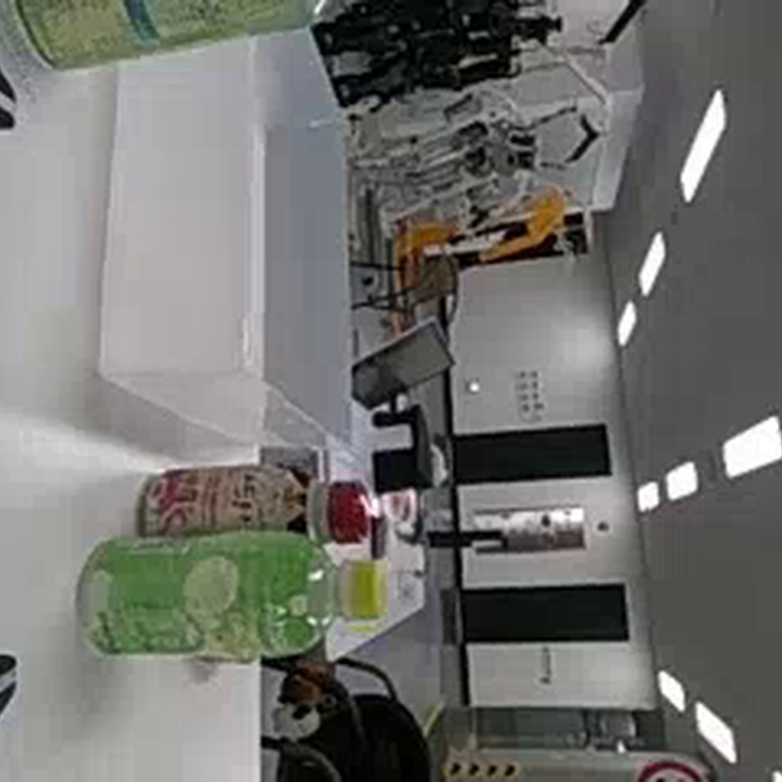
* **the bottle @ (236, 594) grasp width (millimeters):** 64
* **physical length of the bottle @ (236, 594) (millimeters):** 157
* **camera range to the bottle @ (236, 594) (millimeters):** 348
